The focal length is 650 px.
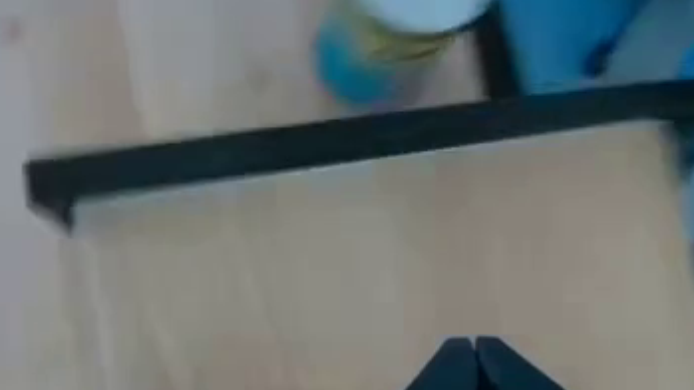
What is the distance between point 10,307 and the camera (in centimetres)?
31.8

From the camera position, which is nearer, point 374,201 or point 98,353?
point 98,353

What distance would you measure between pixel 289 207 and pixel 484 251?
0.212 feet

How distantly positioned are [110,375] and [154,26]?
232 mm

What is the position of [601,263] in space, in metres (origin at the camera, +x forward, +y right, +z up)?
(0.215, 0.088, -0.024)

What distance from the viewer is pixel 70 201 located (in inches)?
6.39

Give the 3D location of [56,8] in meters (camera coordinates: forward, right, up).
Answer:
(0.355, -0.148, 0.095)

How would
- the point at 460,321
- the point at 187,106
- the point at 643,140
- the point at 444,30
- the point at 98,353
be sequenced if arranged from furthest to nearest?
1. the point at 187,106
2. the point at 444,30
3. the point at 643,140
4. the point at 460,321
5. the point at 98,353

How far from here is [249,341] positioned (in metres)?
0.188

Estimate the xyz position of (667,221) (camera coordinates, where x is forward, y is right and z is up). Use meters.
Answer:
(0.223, 0.116, -0.009)

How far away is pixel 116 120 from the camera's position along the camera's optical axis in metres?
0.347

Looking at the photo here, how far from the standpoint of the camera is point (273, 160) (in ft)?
0.559

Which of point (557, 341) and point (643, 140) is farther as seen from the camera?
point (643, 140)

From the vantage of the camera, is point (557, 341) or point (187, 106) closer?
point (557, 341)

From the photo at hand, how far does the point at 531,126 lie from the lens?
0.187m

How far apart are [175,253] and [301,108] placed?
191mm

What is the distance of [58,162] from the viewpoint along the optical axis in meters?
0.160

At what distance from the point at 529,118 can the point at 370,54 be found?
134 millimetres

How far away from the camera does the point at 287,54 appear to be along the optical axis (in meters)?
0.373

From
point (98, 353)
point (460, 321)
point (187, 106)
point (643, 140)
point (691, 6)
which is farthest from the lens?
point (691, 6)

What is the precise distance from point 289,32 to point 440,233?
0.683 feet

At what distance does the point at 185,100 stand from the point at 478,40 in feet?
0.581

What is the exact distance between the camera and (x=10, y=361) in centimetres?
31.2
